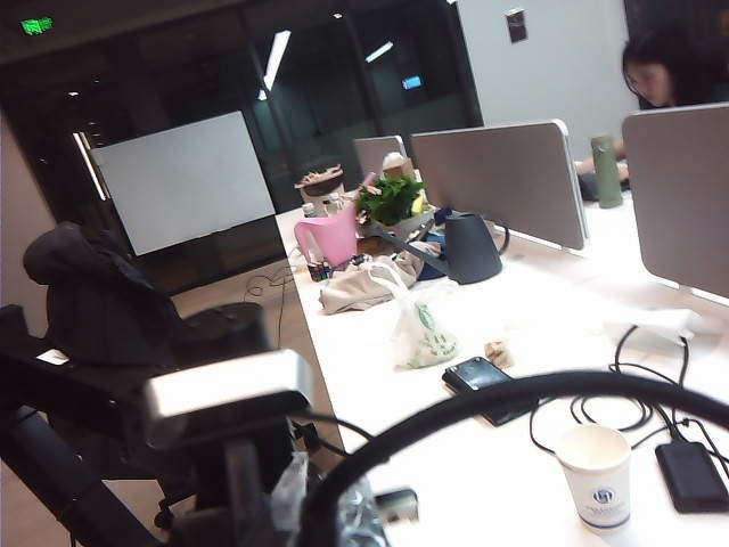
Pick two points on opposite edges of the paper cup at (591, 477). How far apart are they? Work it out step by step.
Physical size ~ 6.8 cm
Edge pixels: (568, 487), (629, 462)
Size in the image = sqrt((629 - 568)**2 + (487 - 462)**2) = 66 px
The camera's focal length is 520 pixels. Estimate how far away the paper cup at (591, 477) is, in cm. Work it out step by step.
Depth = focal length * physical size / size in the image = 520 * 6.8 / 66 = 53.6 cm
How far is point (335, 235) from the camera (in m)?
1.790
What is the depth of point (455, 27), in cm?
444.4
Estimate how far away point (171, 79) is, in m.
4.430
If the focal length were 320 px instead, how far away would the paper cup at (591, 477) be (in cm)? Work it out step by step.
Depth = focal length * physical size / size in the image = 320 * 6.8 / 66 = 33.0 cm
